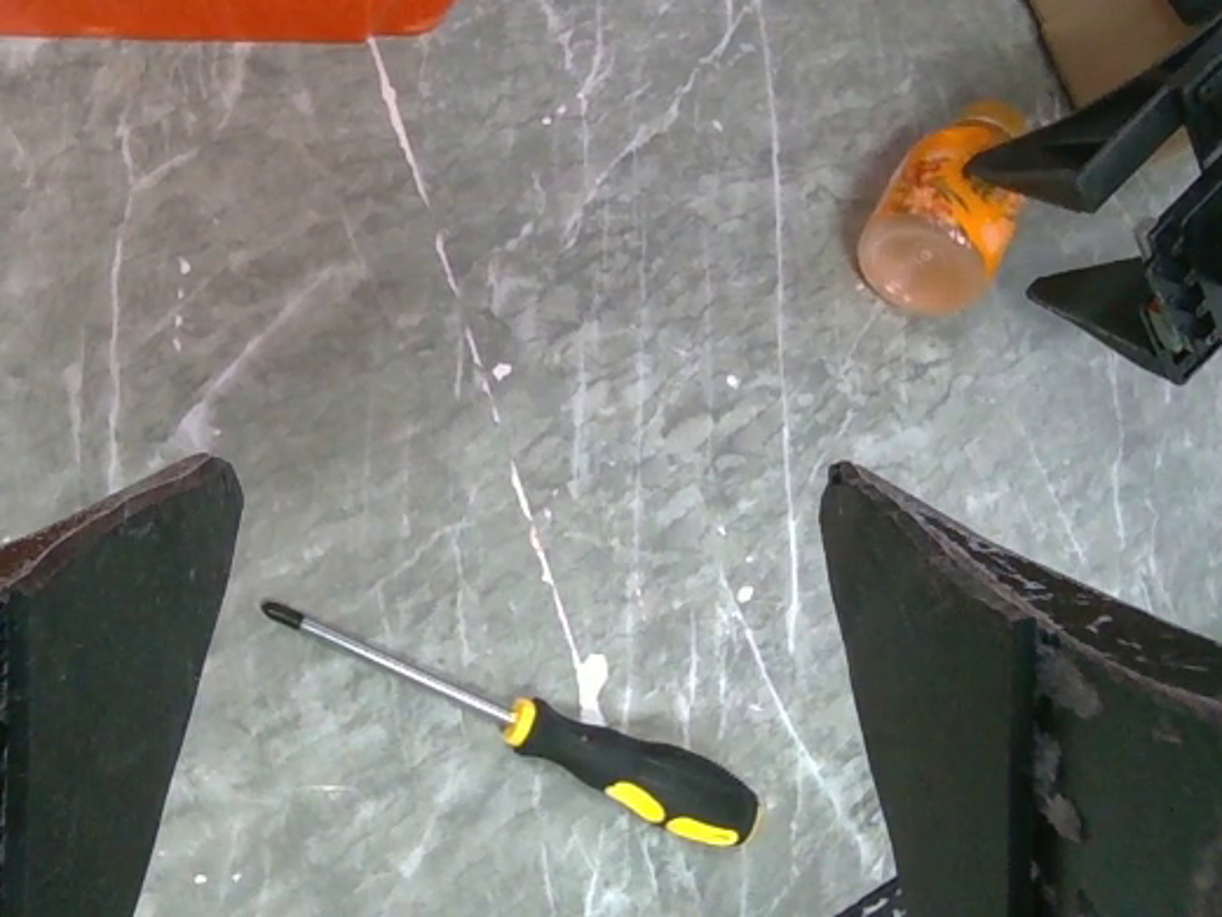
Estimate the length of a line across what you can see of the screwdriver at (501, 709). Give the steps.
Real size: about 19.8 cm
Edges: (266, 600), (754, 826)
Size in pixels = sqrt((754 - 266)^2 + (826 - 600)^2) = 538 px
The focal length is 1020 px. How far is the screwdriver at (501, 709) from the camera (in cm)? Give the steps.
Distance = focal length * real size / size in pixels = 1020 * 19.8 / 538 = 37.5 cm
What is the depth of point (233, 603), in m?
0.351
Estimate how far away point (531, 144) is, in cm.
45.3
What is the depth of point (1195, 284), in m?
0.419
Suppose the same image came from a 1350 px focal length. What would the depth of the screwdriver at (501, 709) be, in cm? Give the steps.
Distance = focal length * real size / size in pixels = 1350 * 19.8 / 538 = 49.7 cm
